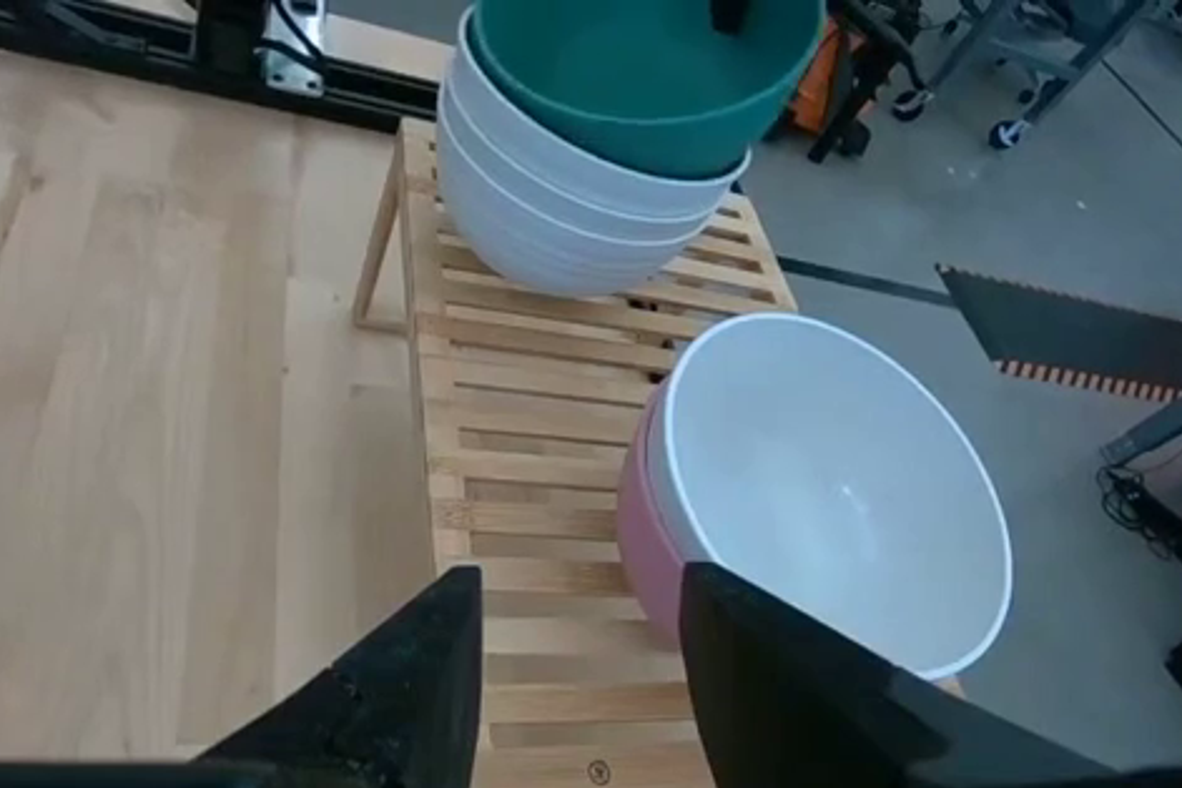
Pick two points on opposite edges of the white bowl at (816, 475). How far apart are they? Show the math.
Real size ≈ 14.6 cm
Edge pixels: (667, 396), (1010, 568)
Apparent size = sqrt((1010 - 667)^2 + (568 - 396)^2) = 384 px
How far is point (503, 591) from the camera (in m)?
0.330
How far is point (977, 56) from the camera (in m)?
3.491
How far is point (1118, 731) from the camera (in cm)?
178.9
